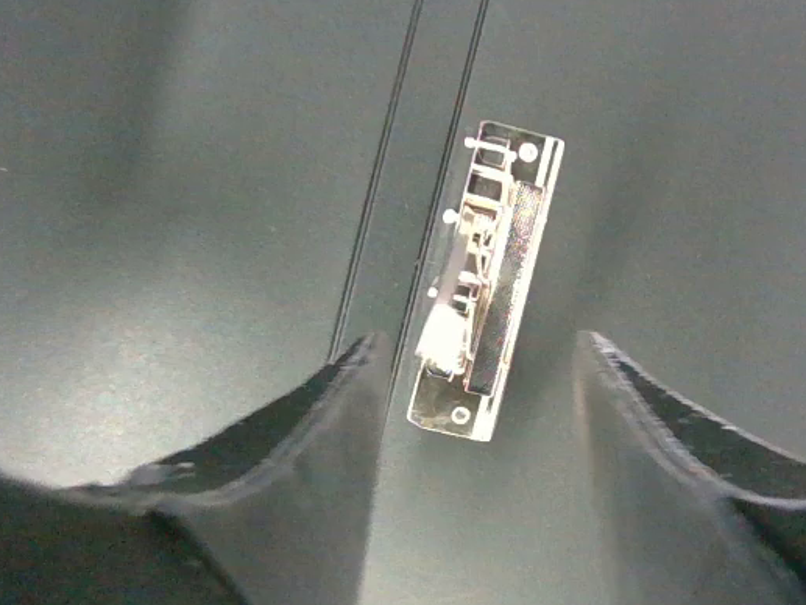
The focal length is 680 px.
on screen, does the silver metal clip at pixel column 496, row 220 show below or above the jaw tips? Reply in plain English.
In the picture, the silver metal clip at pixel column 496, row 220 is above the jaw tips.
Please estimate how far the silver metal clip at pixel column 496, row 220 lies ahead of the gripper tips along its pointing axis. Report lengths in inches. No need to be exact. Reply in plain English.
Something like 3 inches.
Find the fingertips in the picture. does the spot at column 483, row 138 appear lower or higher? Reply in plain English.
The spot at column 483, row 138 is higher in the picture.
